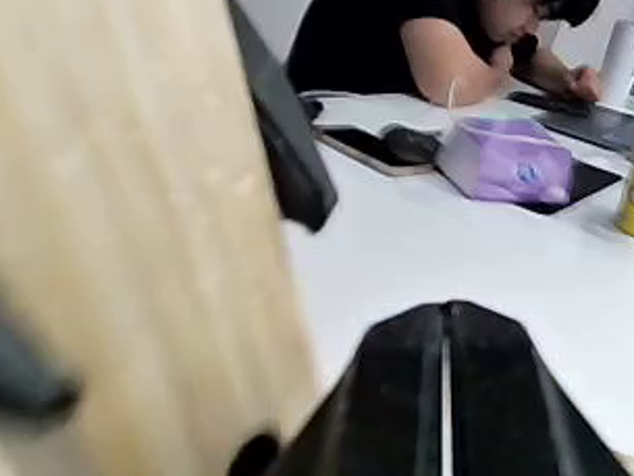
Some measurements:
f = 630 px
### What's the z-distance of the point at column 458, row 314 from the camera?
~3.5 inches

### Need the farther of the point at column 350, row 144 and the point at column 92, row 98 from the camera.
the point at column 350, row 144

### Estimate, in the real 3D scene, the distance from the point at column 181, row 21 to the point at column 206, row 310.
~1.5 inches

